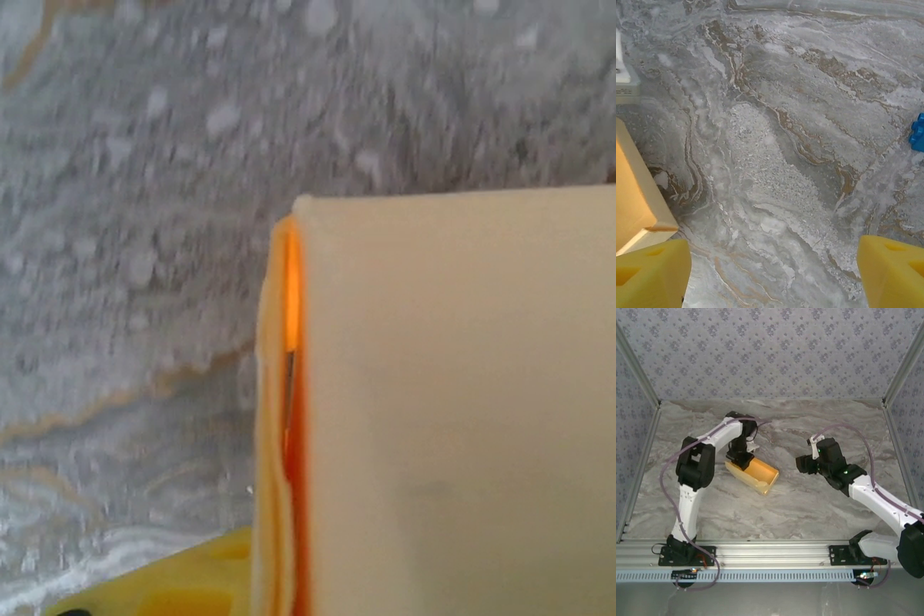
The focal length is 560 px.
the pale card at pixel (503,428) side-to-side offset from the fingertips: 22 millimetres to the right
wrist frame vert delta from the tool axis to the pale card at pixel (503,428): 40 millimetres up
